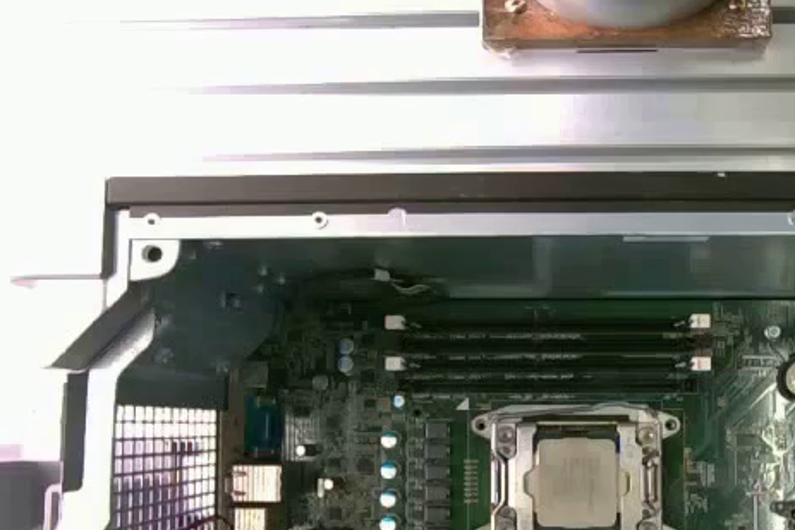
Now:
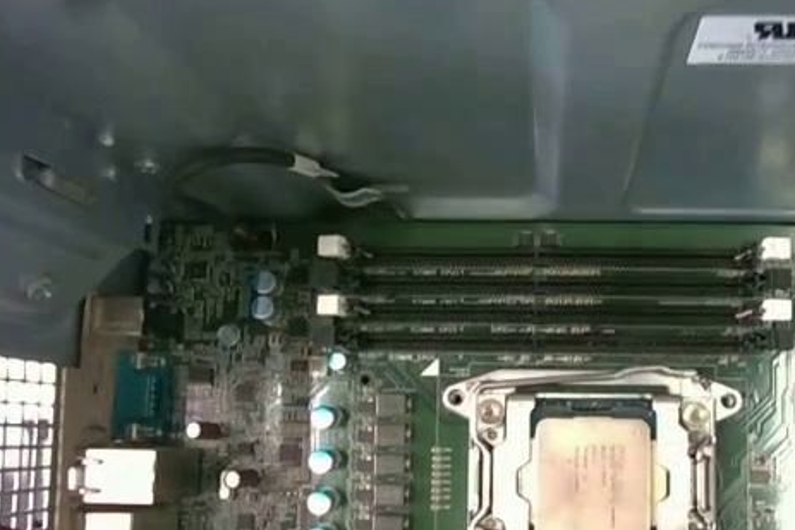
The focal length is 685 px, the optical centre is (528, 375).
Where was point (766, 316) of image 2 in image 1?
[694, 367]
